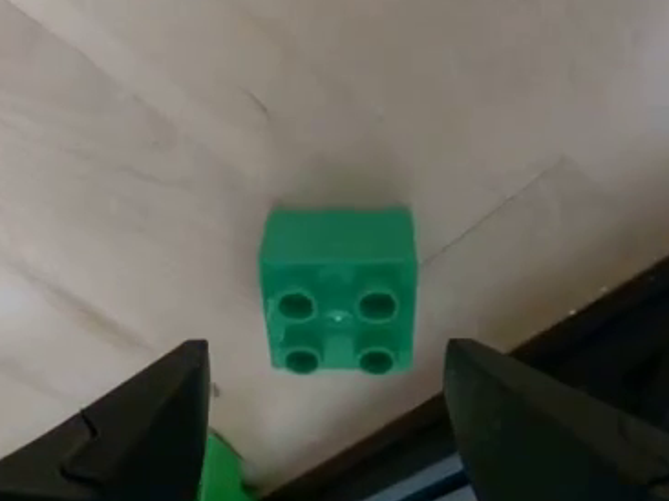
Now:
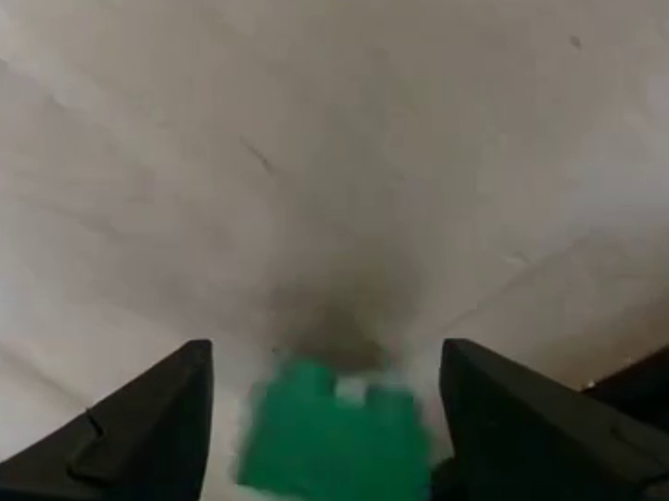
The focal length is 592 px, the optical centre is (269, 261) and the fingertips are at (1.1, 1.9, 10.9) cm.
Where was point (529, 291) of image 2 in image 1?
[506, 222]
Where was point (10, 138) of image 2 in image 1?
[60, 100]
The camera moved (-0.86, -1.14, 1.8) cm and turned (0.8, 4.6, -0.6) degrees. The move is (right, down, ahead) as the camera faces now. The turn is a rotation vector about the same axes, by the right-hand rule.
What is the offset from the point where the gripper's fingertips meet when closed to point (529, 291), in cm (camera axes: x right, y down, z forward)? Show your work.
Match in image 1: (506, 222)
Lens distortion: small
Without the rotation = (506, 222) rotated by (-0.8, -4.6, 0.6) degrees = (453, 233)
Disparity in x = 453 − 529 = -76 px
Pixels from centre = 453 − 269 = 184 px
Depth = (focal length × move right − pixels from centre × move ahead) / disparity = (592 × (-0.86) − 184 × 1.8) / (-76) = (-509.12 − 331.2) / (-76) = -840.32 / (-76) = 11.1 cm
Right of the camera = (x − centre x) × depth / focal length = (529 − 269) × 11.1 / 592 = 4.9 cm
Down from the camera = (y − centre y) × depth / focal length = (291 − 261) × 11.1 / 592 = 0.6 cm
Offset = (right, down, depth) − fingertips = (4.9, 0.6, 11.1) − (1.1, 1.9, 10.9) = (3.8, -1.3, 0.2) cm
Between the fingers? maybe
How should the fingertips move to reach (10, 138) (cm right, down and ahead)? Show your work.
Match in image 1: (60, 100)
Lens distortion: small
Without the rotation = (60, 100) rotated by (-0.8, -4.6, 0.6) degrees = (8, 101)
Disparity in y = 101 − 138 = -37 px
Pixels from centre = 101 − 261 = -160 px
Depth = (focal length × move down − pixels from centre × move ahead) / disparity = (592 × (-1.14) − (-160) × 1.8) / (-37) = (-674.88 − (-288)) / (-37) = -386.88 / (-37) = 10.5 cm
Right of the camera = (x − centre x) × depth / focal length = (10 − 269) × 10.5 / 592 = -4.6 cm
Down from the camera = (y − centre y) × depth / focal length = (138 − 261) × 10.5 / 592 = -2.2 cm
Offset = (right, down, depth) − fingertips = (-4.6, -2.2, 10.5) − (1.1, 1.9, 10.9) = (-5.7, -4.1, -0.4) cm
Between the fingers? no
